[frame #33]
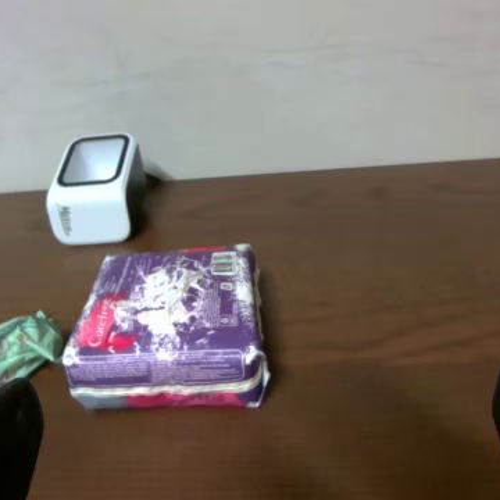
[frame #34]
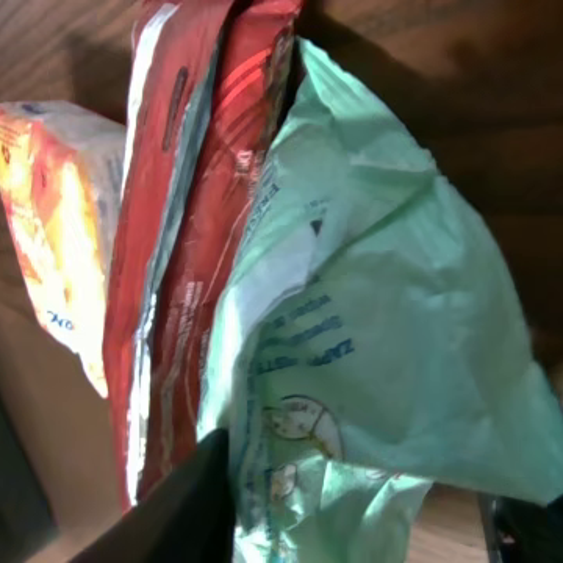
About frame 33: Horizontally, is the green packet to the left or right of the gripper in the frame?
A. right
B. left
B
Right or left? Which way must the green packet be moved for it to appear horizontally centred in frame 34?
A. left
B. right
A
